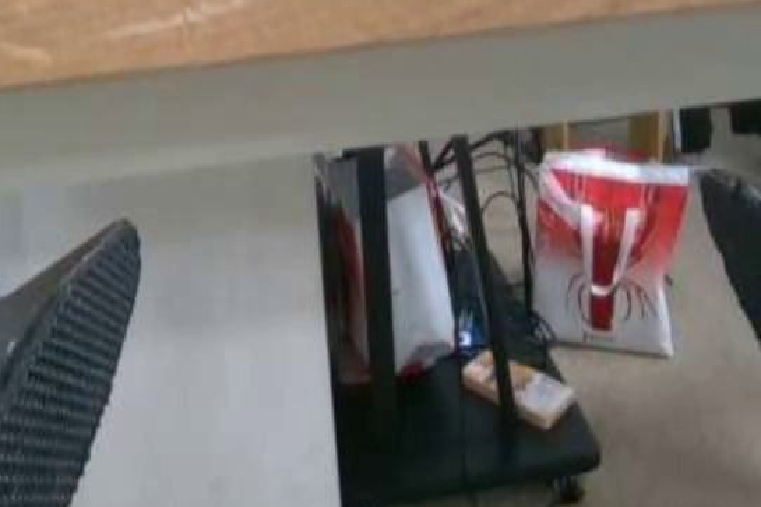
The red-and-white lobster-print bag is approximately 27 cm in width.
